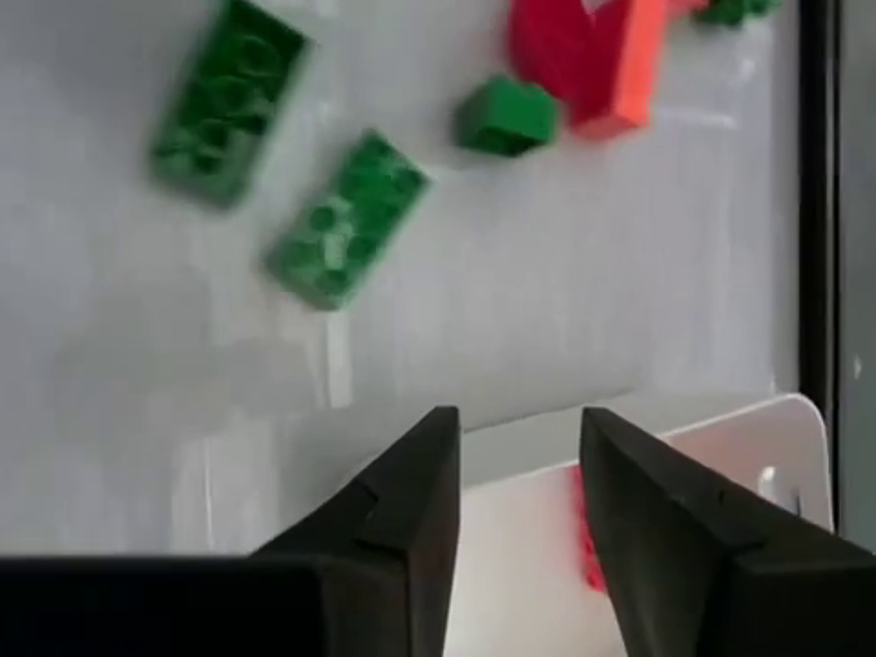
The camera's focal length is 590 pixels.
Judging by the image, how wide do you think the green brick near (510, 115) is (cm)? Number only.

4.2

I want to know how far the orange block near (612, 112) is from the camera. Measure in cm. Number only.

26.3

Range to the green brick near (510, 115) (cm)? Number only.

23.9

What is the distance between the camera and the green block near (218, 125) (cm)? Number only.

20.5

